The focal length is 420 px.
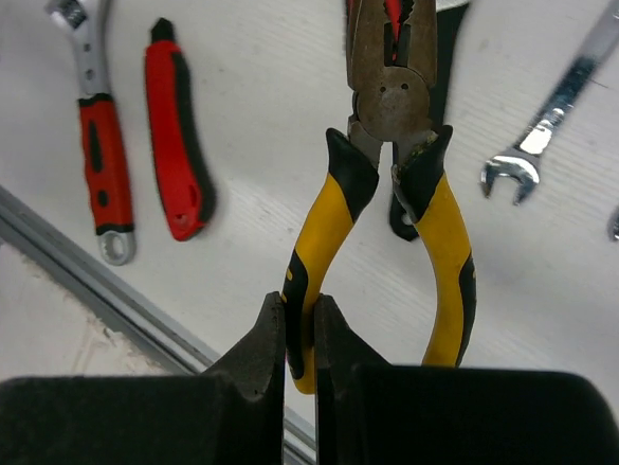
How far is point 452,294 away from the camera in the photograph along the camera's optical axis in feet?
0.417

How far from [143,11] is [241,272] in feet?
0.685

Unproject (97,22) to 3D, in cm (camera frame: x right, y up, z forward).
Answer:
(-16.2, 16.0, 31.6)

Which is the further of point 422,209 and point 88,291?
point 88,291

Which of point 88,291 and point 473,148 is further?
point 88,291

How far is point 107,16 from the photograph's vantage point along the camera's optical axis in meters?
0.321

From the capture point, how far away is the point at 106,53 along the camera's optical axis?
1.066 ft

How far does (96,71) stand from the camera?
31.9 cm

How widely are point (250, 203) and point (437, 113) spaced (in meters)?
0.136

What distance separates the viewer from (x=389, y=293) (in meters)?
0.265

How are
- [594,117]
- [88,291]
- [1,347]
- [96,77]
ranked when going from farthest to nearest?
1. [1,347]
2. [88,291]
3. [96,77]
4. [594,117]

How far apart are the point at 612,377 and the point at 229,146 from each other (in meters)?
0.272

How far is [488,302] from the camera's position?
24.5 cm

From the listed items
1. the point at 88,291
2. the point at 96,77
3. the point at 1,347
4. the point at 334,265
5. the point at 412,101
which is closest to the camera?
the point at 412,101

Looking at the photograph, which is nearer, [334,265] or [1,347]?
[334,265]

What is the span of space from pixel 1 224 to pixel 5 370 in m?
0.143

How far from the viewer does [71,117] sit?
344 mm

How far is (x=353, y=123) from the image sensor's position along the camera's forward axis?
0.110m

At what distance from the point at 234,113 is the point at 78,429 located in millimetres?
280

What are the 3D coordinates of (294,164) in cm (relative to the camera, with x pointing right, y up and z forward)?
(-1.0, 4.5, 27.9)

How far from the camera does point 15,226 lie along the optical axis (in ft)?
1.253

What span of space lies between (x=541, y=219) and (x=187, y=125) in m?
0.236

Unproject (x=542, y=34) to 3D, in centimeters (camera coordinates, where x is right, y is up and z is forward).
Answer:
(12.5, 10.6, 22.3)
